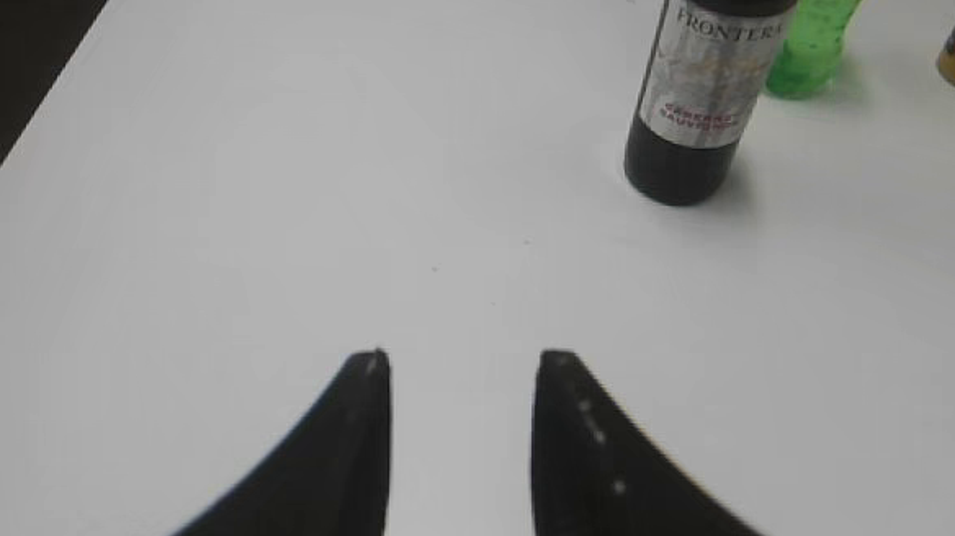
* **gripper lateral delta to the wine bottle located at (717, 44):** right by 12 centimetres
